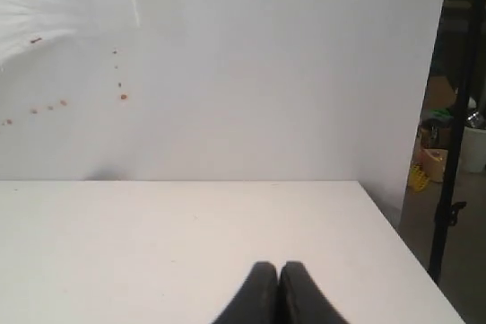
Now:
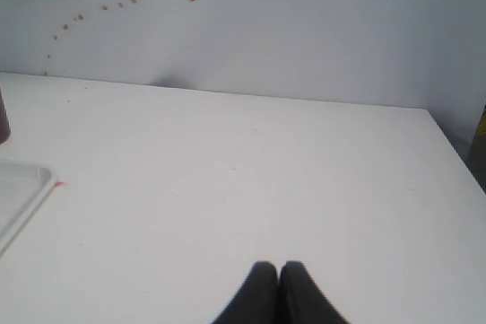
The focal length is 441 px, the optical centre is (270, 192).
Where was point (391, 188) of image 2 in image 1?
[328, 265]
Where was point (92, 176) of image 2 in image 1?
[19, 287]
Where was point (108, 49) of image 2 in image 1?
[39, 150]
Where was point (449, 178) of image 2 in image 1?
[382, 248]
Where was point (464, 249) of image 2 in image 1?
[402, 321]
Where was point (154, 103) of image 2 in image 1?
[88, 199]
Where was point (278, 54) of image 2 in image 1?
[211, 141]
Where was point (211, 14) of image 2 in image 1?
[142, 110]
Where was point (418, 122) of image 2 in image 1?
[350, 194]
